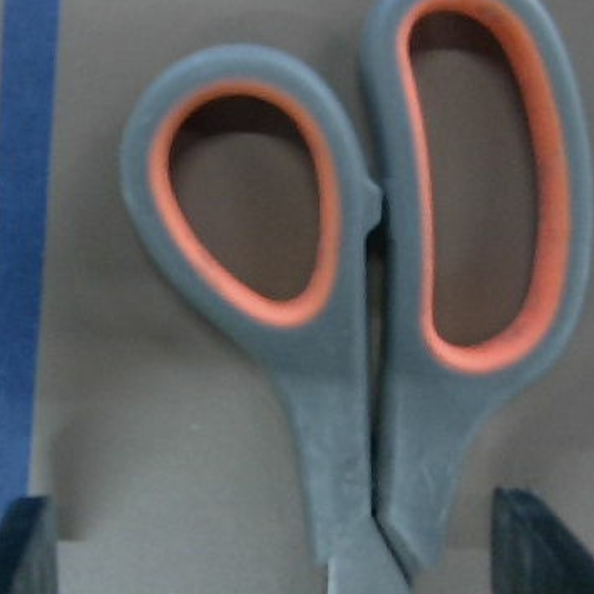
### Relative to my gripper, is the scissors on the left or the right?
right

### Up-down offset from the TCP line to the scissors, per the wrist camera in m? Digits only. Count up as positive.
+0.018

